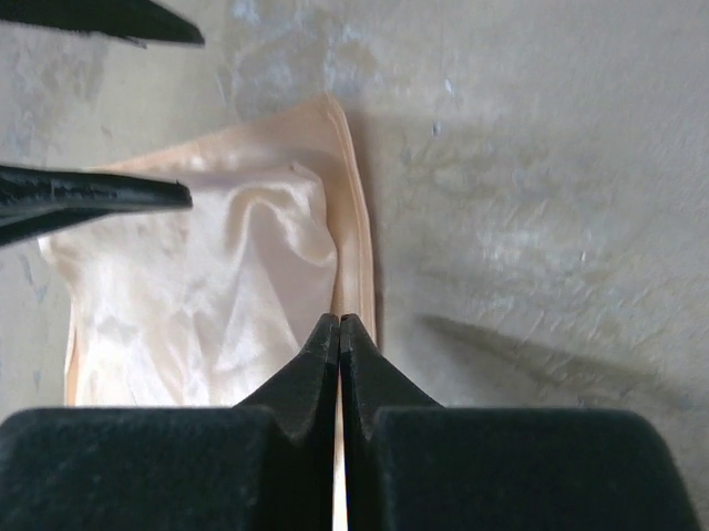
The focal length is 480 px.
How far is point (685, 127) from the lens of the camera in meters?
0.114

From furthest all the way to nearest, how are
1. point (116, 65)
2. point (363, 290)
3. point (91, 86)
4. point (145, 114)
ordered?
point (91, 86) > point (116, 65) > point (145, 114) > point (363, 290)

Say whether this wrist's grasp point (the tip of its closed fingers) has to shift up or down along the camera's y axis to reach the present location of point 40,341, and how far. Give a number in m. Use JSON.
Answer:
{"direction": "down", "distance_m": 0.044}

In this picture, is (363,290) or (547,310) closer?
(547,310)

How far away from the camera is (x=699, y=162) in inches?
4.43

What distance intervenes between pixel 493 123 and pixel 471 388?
0.080 metres

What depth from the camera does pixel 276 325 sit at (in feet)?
0.613

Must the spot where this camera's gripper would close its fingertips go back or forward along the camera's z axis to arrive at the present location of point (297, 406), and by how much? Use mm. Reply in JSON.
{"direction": "back", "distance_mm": 71}

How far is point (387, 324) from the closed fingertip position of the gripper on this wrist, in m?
0.024

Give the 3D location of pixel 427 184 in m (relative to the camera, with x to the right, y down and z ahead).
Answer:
(0.024, -0.026, 0.158)

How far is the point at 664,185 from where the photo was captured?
117mm

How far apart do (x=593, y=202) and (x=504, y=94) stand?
41 millimetres

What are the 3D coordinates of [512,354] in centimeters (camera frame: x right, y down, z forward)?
(4.6, 2.6, 14.0)

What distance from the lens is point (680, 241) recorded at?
0.376 ft

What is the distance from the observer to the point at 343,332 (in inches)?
4.95

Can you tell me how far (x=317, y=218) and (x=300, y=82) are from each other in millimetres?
60

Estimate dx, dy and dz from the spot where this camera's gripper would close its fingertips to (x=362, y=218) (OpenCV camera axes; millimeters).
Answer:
(8, -34, 23)

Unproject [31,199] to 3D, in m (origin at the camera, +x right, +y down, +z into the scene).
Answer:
(-0.088, -0.018, 0.129)

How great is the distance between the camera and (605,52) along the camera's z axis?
12.5cm

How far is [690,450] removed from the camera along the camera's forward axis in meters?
0.113

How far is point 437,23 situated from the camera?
0.156 m

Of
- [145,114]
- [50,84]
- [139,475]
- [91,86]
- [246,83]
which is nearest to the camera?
[139,475]

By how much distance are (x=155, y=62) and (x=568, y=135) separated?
0.760 ft

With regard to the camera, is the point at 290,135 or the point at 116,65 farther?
the point at 116,65

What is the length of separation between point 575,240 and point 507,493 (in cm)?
11.3

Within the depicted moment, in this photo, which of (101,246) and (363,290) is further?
(101,246)

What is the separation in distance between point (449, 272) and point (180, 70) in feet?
0.621
